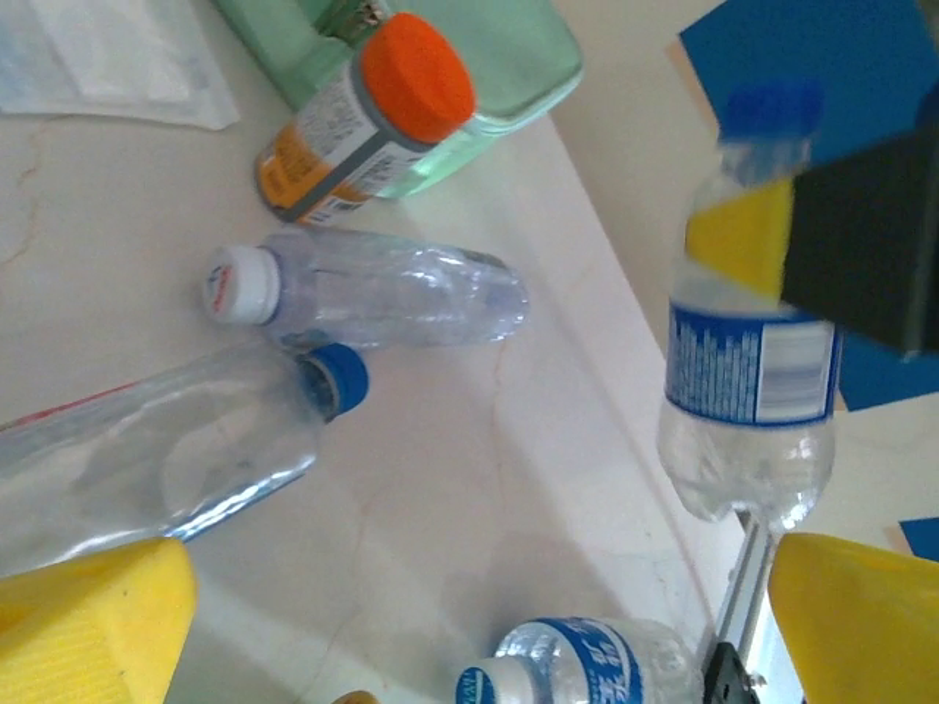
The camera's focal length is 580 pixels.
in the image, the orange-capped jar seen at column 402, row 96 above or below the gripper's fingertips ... Above
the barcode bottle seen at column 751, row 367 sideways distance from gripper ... Right 9.2 centimetres
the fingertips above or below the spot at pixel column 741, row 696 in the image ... Above
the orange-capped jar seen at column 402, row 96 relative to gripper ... Left 3.0 centimetres / up 6.4 centimetres / forward 18.3 centimetres
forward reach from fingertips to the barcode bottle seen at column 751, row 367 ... 10.3 centimetres
